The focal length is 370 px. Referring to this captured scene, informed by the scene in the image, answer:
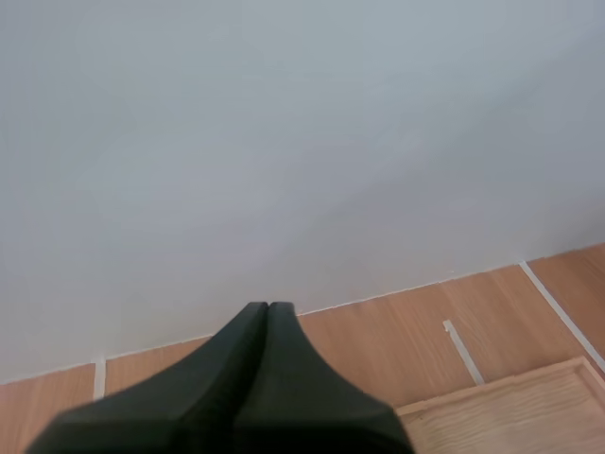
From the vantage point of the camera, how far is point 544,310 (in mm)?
516

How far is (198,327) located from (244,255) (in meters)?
0.148

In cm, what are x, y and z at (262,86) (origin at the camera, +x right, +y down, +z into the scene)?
(-3.1, -9.2, 24.3)

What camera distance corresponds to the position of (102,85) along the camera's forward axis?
0.707 feet

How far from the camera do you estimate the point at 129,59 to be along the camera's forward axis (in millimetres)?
209

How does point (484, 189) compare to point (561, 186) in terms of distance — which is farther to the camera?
point (561, 186)

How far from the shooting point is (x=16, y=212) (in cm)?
26.3

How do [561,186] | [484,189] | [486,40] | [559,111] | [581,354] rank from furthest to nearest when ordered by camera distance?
[581,354] > [561,186] > [484,189] > [559,111] > [486,40]

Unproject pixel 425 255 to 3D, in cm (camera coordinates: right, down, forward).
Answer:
(15.0, 3.8, 47.2)

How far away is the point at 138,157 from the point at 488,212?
1.241ft

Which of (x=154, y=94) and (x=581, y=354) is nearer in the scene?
(x=154, y=94)

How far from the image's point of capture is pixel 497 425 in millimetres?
411

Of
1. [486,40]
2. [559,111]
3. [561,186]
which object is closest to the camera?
[486,40]

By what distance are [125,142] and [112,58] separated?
5.7 cm

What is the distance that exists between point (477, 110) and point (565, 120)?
0.111m

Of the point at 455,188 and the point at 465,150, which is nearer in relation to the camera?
the point at 465,150

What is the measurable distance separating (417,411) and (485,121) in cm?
31.5

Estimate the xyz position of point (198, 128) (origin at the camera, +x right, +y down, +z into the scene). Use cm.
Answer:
(-7.6, -6.7, 25.3)

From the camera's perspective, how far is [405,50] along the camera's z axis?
251mm

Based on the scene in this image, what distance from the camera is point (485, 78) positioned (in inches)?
11.31

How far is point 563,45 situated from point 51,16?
346 millimetres

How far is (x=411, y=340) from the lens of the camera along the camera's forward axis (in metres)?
0.486

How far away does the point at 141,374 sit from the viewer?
1.483 ft
